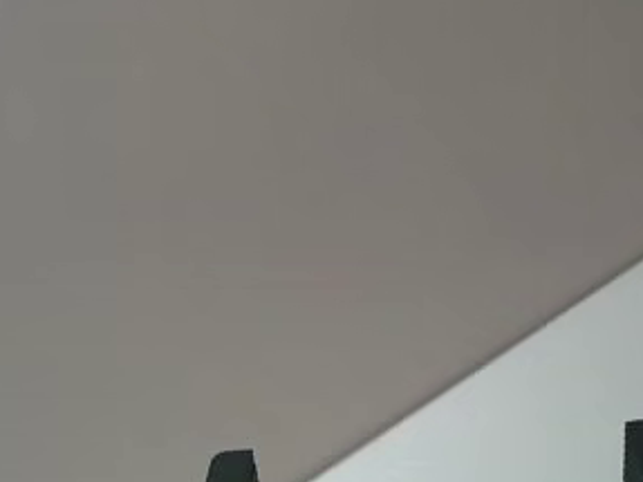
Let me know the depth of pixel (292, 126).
34.2 cm
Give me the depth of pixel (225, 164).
33.3 cm
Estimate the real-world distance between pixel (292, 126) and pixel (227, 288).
6.7 cm
